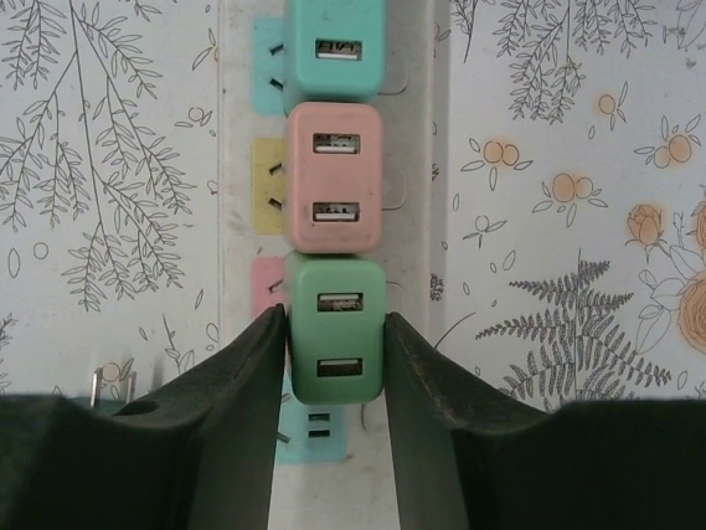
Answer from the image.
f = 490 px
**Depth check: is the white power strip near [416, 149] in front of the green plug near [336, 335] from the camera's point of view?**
no

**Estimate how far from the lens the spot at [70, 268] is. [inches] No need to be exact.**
The spot at [70, 268] is at a depth of 7 in.

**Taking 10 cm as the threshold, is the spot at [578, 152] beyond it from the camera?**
yes

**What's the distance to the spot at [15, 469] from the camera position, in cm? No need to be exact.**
The distance from the camera to the spot at [15, 469] is 3 cm.

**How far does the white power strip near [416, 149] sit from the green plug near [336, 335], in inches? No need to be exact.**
The straight-line distance between the green plug near [336, 335] and the white power strip near [416, 149] is 3 in.

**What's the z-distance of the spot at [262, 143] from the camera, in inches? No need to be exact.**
In camera coordinates, the spot at [262, 143] has a depth of 7 in.

